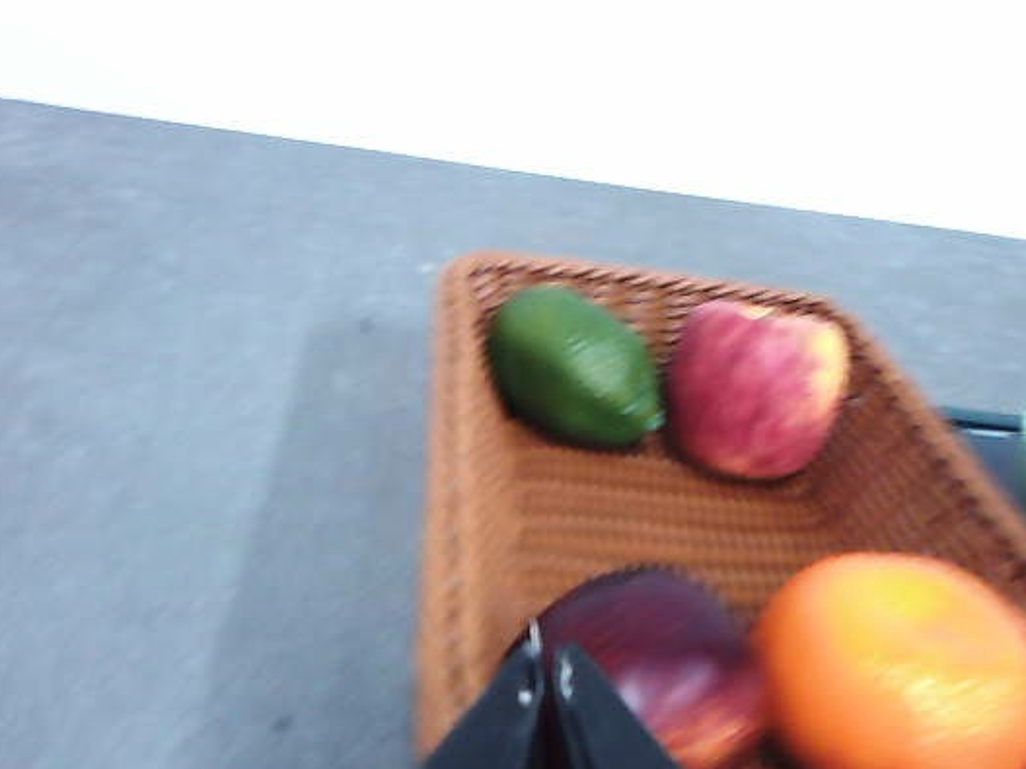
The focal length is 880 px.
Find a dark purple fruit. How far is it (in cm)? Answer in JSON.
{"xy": [659, 666], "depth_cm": 20.8}
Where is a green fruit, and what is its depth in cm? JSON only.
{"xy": [577, 365], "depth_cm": 35.1}
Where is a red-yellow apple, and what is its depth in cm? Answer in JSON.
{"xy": [756, 388], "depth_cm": 33.8}
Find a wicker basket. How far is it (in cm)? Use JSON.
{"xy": [444, 579], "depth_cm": 22.7}
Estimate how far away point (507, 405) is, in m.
0.383
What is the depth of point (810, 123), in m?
0.696
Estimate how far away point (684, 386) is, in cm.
35.6
